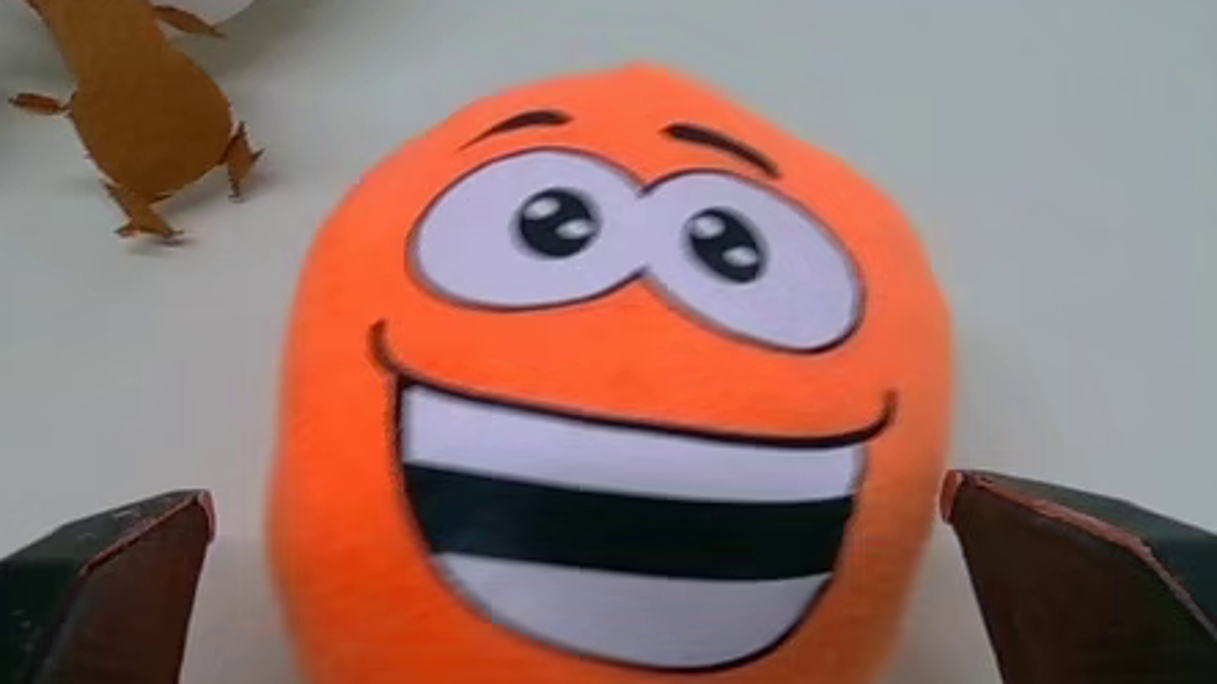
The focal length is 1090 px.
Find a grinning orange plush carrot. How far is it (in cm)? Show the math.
Location: (611, 451)
Opposite edges: (278, 464), (883, 656)
Apparent size = √((883 − 278)² + (656 − 464)²) = 635 px
Real size ≈ 5.5 cm
Depth = focal length × real size / apparent size = 1090 × 5.5 / 635 = 9.4 cm
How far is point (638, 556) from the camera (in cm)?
8.5
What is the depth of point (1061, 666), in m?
0.081
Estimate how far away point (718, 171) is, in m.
0.106
